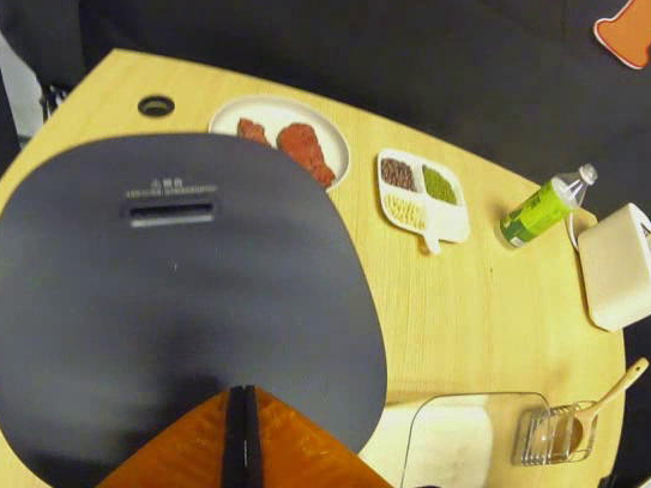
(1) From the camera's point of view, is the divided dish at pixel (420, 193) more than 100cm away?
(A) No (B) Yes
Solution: A
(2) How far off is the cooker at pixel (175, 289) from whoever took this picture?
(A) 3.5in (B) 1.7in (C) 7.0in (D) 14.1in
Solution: C
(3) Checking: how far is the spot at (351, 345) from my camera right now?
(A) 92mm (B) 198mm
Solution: B
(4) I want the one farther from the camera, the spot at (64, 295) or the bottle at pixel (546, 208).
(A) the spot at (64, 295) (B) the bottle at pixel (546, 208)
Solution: B
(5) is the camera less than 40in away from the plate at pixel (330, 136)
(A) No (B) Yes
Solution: B
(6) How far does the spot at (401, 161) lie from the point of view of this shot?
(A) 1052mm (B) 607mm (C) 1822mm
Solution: B
